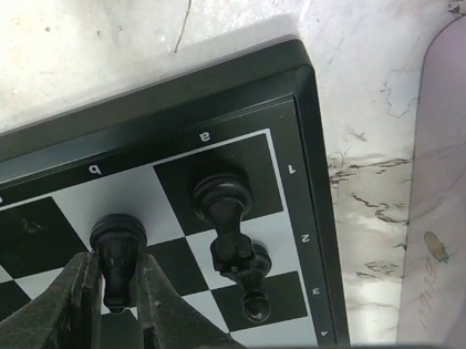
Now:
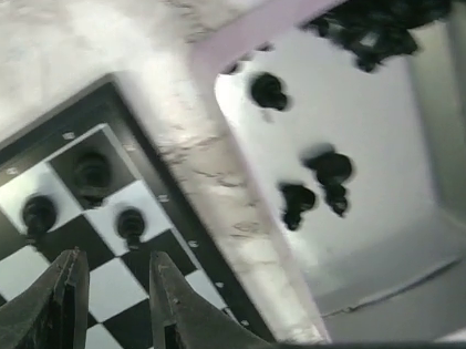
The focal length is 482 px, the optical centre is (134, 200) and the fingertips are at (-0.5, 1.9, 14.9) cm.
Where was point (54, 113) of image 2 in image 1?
[197, 92]
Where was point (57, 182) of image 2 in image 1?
[160, 191]
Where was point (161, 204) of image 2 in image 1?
[299, 244]
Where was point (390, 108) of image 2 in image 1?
out of view
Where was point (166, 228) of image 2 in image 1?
[291, 270]
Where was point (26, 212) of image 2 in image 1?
[101, 228]
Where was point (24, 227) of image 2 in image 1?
[93, 244]
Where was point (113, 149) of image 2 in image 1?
[270, 163]
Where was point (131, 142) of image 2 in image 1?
[298, 159]
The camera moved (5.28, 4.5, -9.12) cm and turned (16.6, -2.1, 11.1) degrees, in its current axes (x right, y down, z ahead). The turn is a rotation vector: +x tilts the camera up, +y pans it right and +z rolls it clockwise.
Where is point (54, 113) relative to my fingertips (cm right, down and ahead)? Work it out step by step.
In image 1: (197, 92)
Lens distortion: small
Corrected for the turn = (197, 92) rotated by (-16.6, 2.1, -11.1) degrees = (205, 221)
Shift in x = 205 - 54 = 151 px
Pixels from centre = 205 - 134 = 71 px
Depth = (focal length * move right - pixels from centre * move ahead) / shift = (482 * 5.28 - 71 * (-9.12)) / 151 = (2544.96 - (-647.52)) / 151 = 3192.48 / 151 = 21.1 cm
Right of the camera = (x - centre x) * depth / focal length = (54 - 134) * 21.1 / 482 = -3.5 cm
Down from the camera = (y - centre y) * depth / focal length = (113 - 200) * 21.1 / 482 = -3.8 cm
Offset = (right, down, depth) - fingertips = (-3.5, -3.8, 21.1) - (-0.5, 1.9, 14.9) = (-3.0, -5.7, 6.2) cm
Between the fingers? no
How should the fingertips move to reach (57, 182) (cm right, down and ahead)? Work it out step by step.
In image 1: (160, 191)
Lens distortion: small
Corrected for the turn = (160, 191) rotated by (-16.6, 2.1, -11.1) degrees = (191, 326)
Shift in y = 326 - 182 = 144 px
Pixels from centre = 326 - 200 = 126 px
Depth = (focal length * move down - pixels from centre * move ahead) / shift = (482 * 4.5 - 126 * (-9.12)) / 144 = (2169 - (-1149.12)) / 144 = 3318.12 / 144 = 23.0 cm
Right of the camera = (x - centre x) * depth / focal length = (57 - 134) * 23.0 / 482 = -3.7 cm
Down from the camera = (y - centre y) * depth / focal length = (182 - 200) * 23.0 / 482 = -0.9 cm
Offset = (right, down, depth) - fingertips = (-3.7, -0.9, 23.0) - (-0.5, 1.9, 14.9) = (-3.2, -2.8, 8.1) cm
Between the fingers? no
